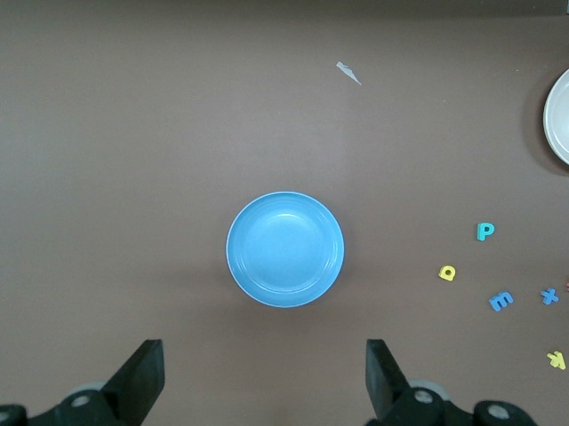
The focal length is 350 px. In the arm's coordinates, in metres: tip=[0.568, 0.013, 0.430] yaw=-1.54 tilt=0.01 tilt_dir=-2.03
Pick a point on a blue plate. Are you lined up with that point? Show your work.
Blue plate: pixel (285, 241)
Spot straight below the gripper: (279, 229)
Gap right in the image ≈ 0.011 m
Gap up in the image ≈ -0.021 m
Image right, in the arm's axes = (cos(yaw), sin(yaw)) = (cos(-1.54), sin(-1.54)) = (0.031, -1.000)
Image up, in the arm's axes = (-sin(yaw), cos(yaw)) = (1.000, 0.031)
Move = gap right · image right + gap up · image up = 0.011 · (0.031, -1.000) + (-0.021) · (1.000, 0.031) = (-0.021, -0.012) m
Target = tip + move = (0.568, 0.013) + (-0.021, -0.012) = (0.547, 0.001) m
Length of the move = √((-0.021)² + (-0.012)²) = 0.024 m
Lined up (within 0.02 m)? 0.024 ≥ 0.02, so no
